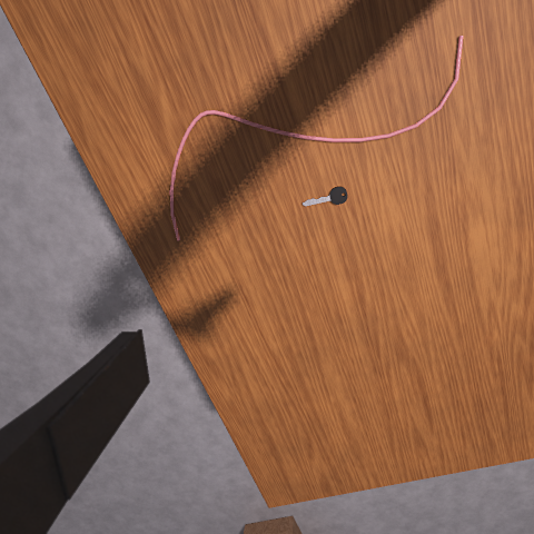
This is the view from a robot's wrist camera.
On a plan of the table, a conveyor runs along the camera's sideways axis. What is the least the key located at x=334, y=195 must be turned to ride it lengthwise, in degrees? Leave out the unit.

15

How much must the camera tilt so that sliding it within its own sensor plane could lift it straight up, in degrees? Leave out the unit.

66

